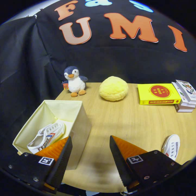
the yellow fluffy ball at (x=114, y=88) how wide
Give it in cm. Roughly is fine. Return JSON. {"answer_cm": 16}
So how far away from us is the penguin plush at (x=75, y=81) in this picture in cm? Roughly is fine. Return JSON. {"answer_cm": 56}
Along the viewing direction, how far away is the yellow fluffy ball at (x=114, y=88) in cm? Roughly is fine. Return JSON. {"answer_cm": 44}
